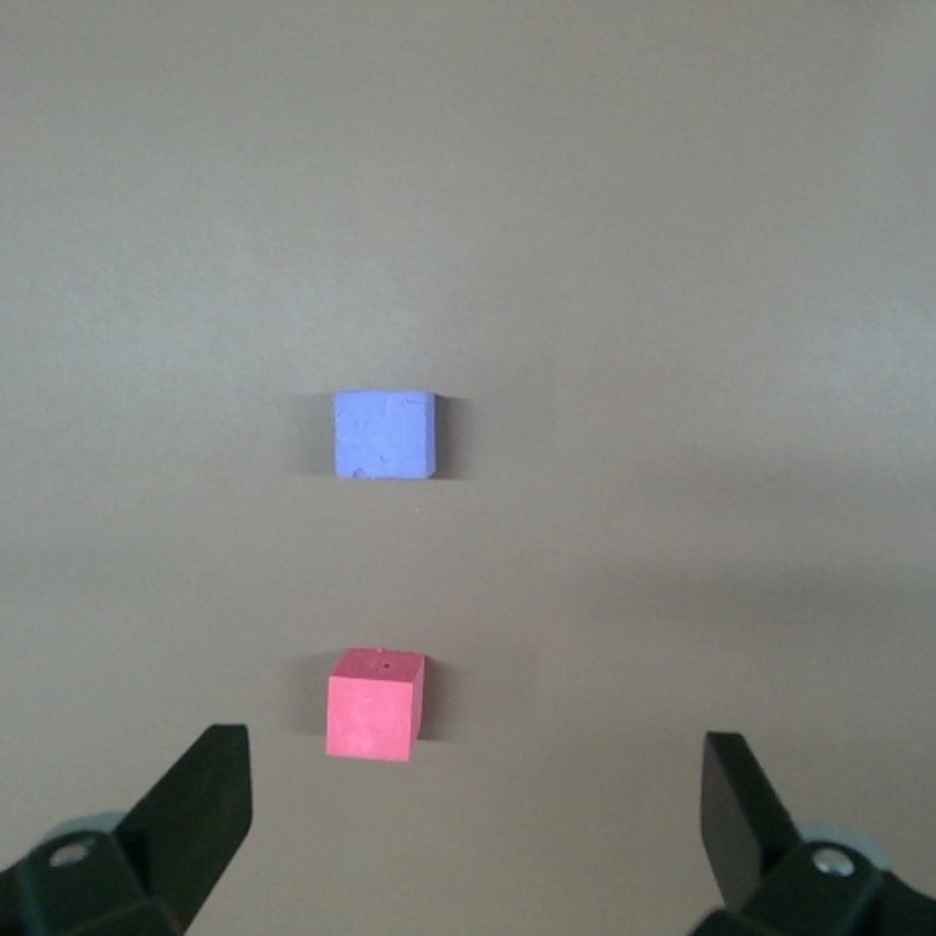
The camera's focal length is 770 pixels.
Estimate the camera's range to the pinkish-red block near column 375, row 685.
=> approx. 54.0 centimeters
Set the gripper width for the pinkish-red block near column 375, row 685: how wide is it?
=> approx. 6.6 centimeters
